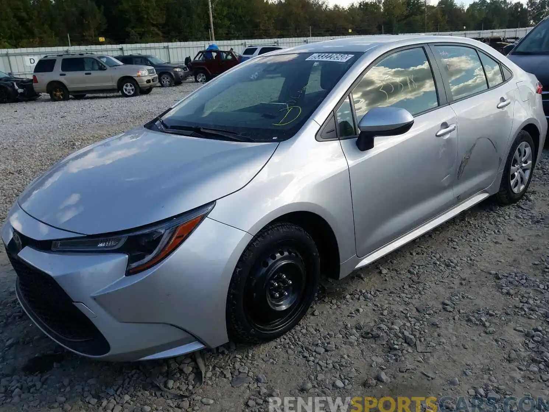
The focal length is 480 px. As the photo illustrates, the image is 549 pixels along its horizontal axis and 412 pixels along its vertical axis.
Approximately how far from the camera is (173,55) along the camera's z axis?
35.3 metres

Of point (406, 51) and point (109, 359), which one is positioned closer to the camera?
point (109, 359)

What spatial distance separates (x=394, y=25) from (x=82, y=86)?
214ft

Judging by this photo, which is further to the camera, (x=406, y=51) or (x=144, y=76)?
(x=144, y=76)

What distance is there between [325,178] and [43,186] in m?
1.65

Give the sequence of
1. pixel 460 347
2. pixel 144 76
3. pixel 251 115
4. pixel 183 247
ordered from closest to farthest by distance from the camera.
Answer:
pixel 183 247 < pixel 460 347 < pixel 251 115 < pixel 144 76

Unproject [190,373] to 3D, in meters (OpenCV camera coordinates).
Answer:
(-0.46, 0.91, 2.57)

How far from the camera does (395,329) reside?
2850 mm

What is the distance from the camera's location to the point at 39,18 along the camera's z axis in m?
53.6

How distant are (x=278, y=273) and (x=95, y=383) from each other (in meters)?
1.13

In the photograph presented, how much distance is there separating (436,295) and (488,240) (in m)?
1.09

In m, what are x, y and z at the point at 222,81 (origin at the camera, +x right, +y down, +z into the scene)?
(-0.41, -0.99, 3.79)

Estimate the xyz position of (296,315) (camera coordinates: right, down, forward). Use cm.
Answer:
(13, 65, 283)

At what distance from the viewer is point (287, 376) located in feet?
8.25

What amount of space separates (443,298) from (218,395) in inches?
64.0

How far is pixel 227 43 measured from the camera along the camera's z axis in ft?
125

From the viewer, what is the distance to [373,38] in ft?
11.9

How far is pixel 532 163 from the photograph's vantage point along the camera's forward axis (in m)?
4.65

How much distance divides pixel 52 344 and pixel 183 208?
136 cm

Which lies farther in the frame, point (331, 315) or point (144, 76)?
point (144, 76)

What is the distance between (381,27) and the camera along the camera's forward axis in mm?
73168

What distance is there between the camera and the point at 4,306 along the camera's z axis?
3.26 meters

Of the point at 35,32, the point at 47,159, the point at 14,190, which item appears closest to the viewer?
the point at 14,190
